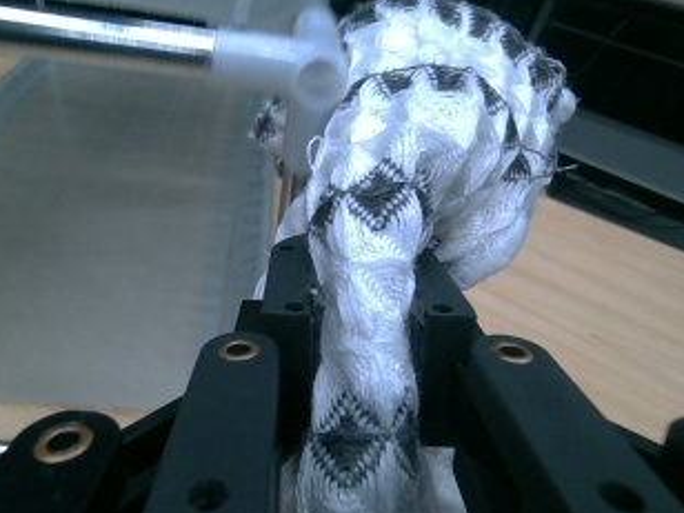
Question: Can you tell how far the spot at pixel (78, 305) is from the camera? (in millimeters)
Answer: 273 mm.

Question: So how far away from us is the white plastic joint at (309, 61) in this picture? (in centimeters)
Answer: 9.6 cm.

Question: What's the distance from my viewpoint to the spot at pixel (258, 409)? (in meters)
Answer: 0.060 m.

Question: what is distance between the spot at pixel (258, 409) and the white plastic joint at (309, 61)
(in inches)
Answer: 2.7 in.

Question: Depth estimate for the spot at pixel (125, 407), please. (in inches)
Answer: 9.2 in.

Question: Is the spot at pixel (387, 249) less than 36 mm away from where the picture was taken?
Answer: No.

